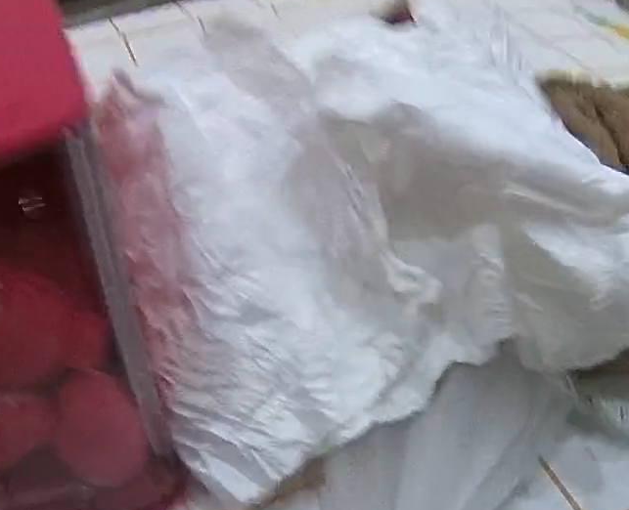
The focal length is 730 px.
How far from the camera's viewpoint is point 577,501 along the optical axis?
185 millimetres

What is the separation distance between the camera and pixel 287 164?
0.191m

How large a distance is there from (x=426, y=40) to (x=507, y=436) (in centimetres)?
11.3

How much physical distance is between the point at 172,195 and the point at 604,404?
142 millimetres

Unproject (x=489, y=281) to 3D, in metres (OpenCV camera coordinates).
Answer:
(0.041, 0.006, 0.171)

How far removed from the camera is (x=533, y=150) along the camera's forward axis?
16.0 cm

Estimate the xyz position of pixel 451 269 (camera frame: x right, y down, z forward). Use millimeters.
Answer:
(33, 3, 177)

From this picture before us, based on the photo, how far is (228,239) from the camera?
0.186 m

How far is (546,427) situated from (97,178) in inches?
5.61

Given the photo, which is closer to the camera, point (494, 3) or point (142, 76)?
point (142, 76)

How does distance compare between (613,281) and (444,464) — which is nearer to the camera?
(613,281)

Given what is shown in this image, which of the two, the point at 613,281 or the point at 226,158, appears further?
the point at 226,158

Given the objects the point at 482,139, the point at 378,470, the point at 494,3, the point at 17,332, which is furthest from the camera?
the point at 494,3

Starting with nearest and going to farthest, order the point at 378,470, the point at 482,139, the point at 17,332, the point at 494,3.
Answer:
the point at 17,332, the point at 482,139, the point at 378,470, the point at 494,3

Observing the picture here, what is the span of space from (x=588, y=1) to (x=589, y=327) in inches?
18.47

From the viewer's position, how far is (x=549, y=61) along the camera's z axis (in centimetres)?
41.4

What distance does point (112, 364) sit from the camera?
0.159 metres

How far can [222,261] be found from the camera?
0.605 ft

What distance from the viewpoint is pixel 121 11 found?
52.7cm

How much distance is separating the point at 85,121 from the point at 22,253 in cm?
3.0

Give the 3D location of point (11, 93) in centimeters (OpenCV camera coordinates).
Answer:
(-5.7, -3.3, 12.8)

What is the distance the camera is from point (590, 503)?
18.4 cm

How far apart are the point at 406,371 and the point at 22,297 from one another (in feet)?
0.319
